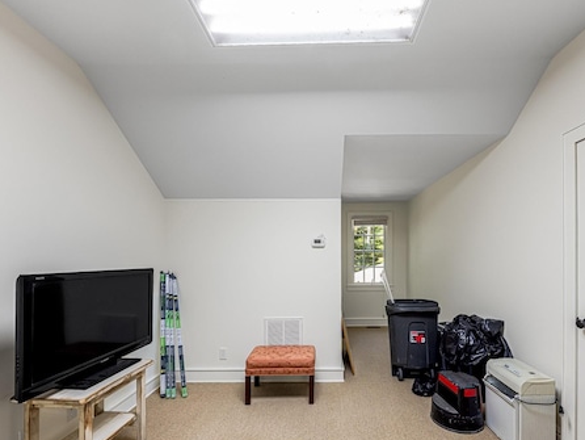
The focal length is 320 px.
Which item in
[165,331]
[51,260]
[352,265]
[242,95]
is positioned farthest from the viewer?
[352,265]

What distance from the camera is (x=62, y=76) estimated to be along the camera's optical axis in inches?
90.4

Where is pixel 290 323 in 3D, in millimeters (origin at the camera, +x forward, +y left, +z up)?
(3206, -4, -1083)

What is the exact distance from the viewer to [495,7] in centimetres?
163

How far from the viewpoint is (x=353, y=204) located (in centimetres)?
585

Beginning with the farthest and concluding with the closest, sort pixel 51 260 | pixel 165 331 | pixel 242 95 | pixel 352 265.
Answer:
pixel 352 265 > pixel 165 331 > pixel 242 95 > pixel 51 260

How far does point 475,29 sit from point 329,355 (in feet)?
9.51

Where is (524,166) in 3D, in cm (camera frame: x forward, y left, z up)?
(229, -180, 41)

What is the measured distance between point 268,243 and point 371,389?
5.84 feet

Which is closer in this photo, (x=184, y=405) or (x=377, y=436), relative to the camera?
(x=377, y=436)

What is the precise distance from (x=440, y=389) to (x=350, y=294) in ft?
10.9

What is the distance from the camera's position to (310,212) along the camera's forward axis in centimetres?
331

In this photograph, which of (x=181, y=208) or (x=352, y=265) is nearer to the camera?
(x=181, y=208)

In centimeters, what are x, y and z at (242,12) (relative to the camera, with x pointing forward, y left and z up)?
(192, 26, 114)

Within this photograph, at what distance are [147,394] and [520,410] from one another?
3.04 metres

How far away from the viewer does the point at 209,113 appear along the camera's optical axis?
2.71m

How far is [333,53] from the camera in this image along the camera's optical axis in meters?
2.12

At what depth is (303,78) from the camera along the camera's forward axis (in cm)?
238

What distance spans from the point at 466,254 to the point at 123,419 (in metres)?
3.32

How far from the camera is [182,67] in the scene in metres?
2.39

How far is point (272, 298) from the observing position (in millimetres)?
3265

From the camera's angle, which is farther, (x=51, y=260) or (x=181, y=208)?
(x=181, y=208)

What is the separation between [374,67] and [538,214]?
155 cm
